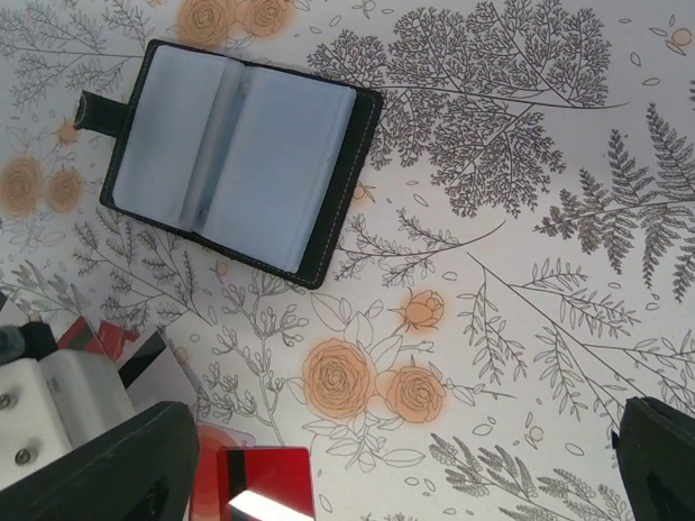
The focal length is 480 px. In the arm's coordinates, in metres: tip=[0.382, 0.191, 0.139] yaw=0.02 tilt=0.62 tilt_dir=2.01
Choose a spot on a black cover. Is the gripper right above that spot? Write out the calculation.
Black cover: at (103, 116)
Spot straight below the gripper: (495, 362)
Offset right in the picture ≈ -0.216 m
Offset up in the picture ≈ 0.136 m
Picture right, in the arm's axes = (cos(yaw), sin(yaw)) = (cos(0.02), sin(0.02)) = (1.000, 0.020)
Picture up, in the arm's axes = (-sin(yaw), cos(yaw)) = (-0.020, 1.000)
Move = offset right × picture right + offset up × picture up = -0.216 × (1.000, 0.020) + 0.136 × (-0.020, 1.000) = (-0.219, 0.132) m
New position = tip + move = (0.382, 0.191) + (-0.219, 0.132) = (0.163, 0.323) m
Length of the move = √((-0.219)² + 0.132²) = 0.256 m
Lined up (within 0.02 m)? 0.256 ≥ 0.02, so no
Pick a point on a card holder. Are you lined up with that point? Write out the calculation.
Card holder: at (243, 134)
Spot straight below the gripper: (495, 362)
Offset right in the picture ≈ -0.128 m
Offset up in the picture ≈ 0.118 m
Picture right, in the arm's axes = (cos(yaw), sin(yaw)) = (cos(0.02), sin(0.02)) = (1.000, 0.020)
Picture up, in the arm's axes = (-sin(yaw), cos(yaw)) = (-0.020, 1.000)
Move = offset right × picture right + offset up × picture up = -0.128 × (1.000, 0.020) + 0.118 × (-0.020, 1.000) = (-0.130, 0.115) m
New position = tip + move = (0.382, 0.191) + (-0.130, 0.115) = (0.252, 0.306) m
Length of the move = √((-0.130)² + 0.115²) = 0.174 m
Lined up (within 0.02 m)? 0.174 ≥ 0.02, so no
